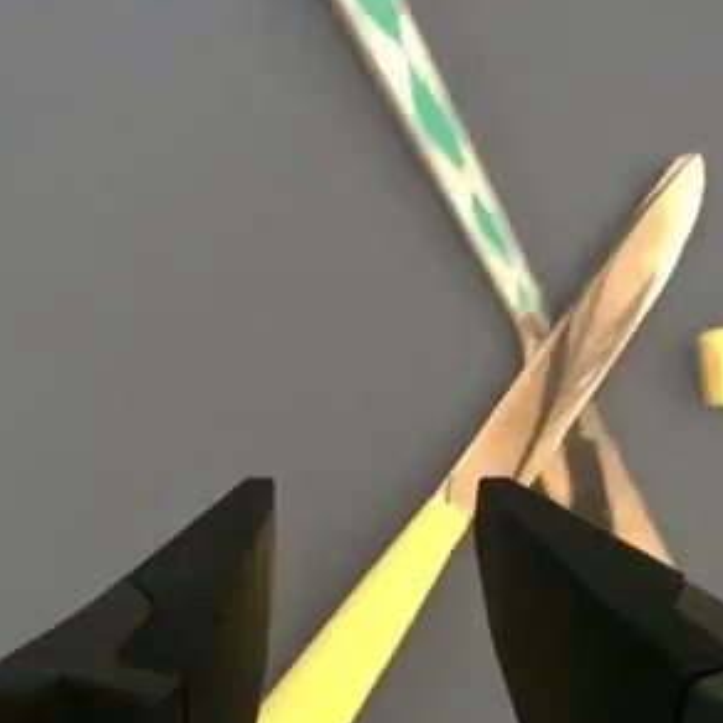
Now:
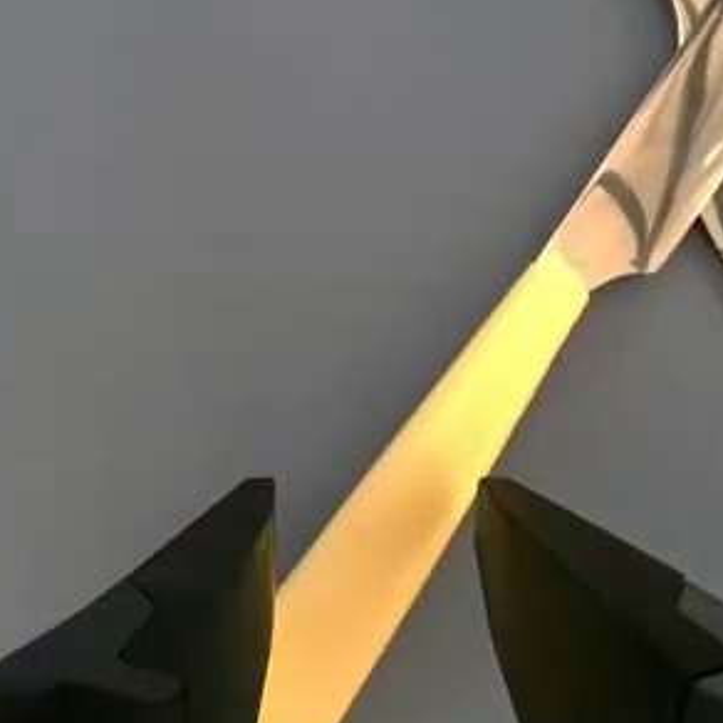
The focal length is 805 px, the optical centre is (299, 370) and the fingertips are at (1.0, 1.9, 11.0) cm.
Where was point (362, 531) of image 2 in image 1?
[328, 655]
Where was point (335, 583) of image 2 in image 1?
[308, 691]
